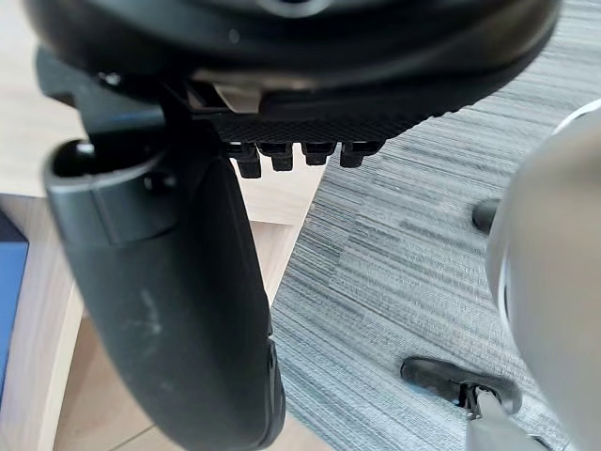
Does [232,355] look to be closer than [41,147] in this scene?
Yes

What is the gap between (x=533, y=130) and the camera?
0.50 m

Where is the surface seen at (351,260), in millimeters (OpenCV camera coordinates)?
(107, 73, 647)

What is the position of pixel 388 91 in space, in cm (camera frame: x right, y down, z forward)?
(1.5, -2.5, 5.3)

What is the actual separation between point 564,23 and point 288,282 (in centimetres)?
74.5

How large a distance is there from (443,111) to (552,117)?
0.61 m

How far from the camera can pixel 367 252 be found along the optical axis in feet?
2.07

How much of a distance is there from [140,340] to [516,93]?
67.8 cm

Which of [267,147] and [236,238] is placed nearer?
[236,238]

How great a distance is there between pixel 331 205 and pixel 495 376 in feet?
1.51

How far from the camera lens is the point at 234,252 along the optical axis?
64 millimetres

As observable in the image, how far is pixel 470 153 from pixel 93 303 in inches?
24.80

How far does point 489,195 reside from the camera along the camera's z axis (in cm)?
52.9

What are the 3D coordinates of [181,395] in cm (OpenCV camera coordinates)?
(-2.8, 3.8, 6.5)

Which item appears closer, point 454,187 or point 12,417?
point 12,417

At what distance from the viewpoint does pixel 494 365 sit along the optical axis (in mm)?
517

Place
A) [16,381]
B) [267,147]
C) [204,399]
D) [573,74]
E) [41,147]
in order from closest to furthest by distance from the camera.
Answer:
[204,399]
[267,147]
[41,147]
[16,381]
[573,74]

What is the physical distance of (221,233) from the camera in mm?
60

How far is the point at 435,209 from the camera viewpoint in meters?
0.57

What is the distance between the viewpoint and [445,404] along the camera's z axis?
55.1 cm

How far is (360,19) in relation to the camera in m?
0.04

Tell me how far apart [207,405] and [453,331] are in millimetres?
592

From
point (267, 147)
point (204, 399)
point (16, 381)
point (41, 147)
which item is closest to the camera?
point (204, 399)
